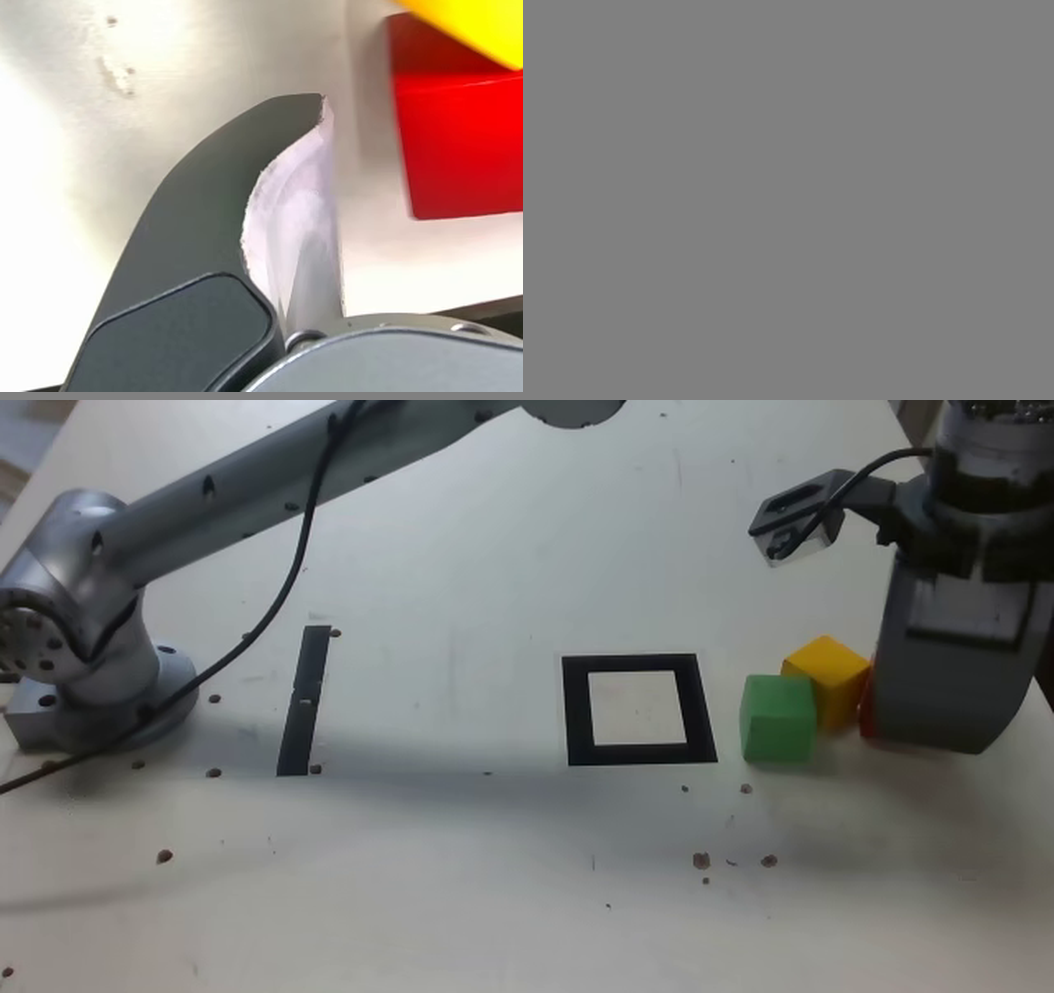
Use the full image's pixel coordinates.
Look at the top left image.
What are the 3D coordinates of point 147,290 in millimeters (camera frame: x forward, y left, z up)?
(77, 15, -13)

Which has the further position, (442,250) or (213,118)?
(442,250)

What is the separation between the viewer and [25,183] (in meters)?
0.211

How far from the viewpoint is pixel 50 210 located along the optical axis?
0.219 meters

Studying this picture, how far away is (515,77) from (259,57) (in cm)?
7.5

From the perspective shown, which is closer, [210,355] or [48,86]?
[210,355]

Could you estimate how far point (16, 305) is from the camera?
268mm

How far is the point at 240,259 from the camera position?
3.05 inches

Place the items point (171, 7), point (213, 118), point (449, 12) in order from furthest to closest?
1. point (213, 118)
2. point (171, 7)
3. point (449, 12)

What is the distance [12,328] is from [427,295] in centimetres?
19.8

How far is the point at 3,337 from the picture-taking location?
0.289 metres

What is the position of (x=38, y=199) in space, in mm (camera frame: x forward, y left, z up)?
(216, 83, -1)

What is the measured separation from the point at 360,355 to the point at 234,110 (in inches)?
4.86

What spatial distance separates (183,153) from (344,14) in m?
0.074

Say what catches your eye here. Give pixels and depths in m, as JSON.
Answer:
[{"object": "red cube", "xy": [486, 130], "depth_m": 0.119}]

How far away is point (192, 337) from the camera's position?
0.070 meters

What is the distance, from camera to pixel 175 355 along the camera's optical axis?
69mm

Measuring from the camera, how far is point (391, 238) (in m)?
0.203
